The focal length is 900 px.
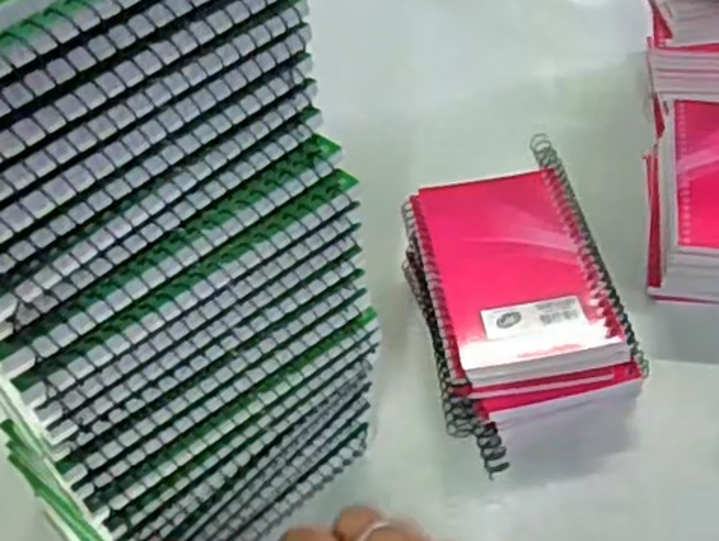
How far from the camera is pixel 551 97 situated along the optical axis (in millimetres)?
663

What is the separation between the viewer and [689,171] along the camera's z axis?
50.5 cm

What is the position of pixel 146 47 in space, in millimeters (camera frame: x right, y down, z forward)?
(-58, -61, 259)

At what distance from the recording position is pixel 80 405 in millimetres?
300

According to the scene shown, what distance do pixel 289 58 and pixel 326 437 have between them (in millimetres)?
189

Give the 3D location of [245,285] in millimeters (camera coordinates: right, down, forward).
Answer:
(-38, 5, 320)

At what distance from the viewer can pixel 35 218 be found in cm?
26.1

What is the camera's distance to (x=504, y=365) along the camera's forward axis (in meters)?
0.43

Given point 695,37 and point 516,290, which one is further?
point 695,37

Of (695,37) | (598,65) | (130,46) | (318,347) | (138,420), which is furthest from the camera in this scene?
(598,65)

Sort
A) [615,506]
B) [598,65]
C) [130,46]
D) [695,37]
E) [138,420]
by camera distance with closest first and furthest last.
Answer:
1. [130,46]
2. [138,420]
3. [615,506]
4. [695,37]
5. [598,65]

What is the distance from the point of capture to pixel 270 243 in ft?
1.04

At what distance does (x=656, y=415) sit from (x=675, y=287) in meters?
0.08

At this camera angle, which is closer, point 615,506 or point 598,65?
point 615,506

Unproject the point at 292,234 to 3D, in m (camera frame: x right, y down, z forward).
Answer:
(-0.023, -0.013, 0.321)

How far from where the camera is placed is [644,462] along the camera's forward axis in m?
0.44

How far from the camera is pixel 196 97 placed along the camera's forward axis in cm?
28.4

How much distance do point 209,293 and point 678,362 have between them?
286 millimetres

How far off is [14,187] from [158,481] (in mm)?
136

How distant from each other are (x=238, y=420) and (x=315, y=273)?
2.52 inches

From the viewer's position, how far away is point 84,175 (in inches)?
10.48

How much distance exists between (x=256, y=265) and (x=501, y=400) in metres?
0.17

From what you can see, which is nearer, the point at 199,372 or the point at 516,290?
the point at 199,372
